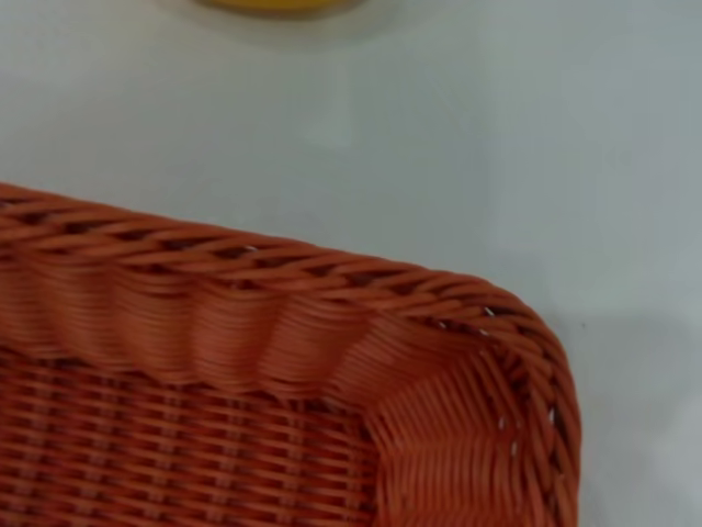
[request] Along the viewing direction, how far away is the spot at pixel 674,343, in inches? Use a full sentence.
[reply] From where the picture was taken, the spot at pixel 674,343 is about 11.2 in away.
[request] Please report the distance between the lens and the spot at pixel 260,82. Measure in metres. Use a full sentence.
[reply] The spot at pixel 260,82 has a depth from the camera of 0.267 m.
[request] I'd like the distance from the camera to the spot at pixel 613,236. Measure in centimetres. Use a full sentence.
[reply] From where the picture was taken, the spot at pixel 613,236 is about 28.8 cm away.
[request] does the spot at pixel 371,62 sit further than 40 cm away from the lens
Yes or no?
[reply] no
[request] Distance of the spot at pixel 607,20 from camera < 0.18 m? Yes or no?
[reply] no
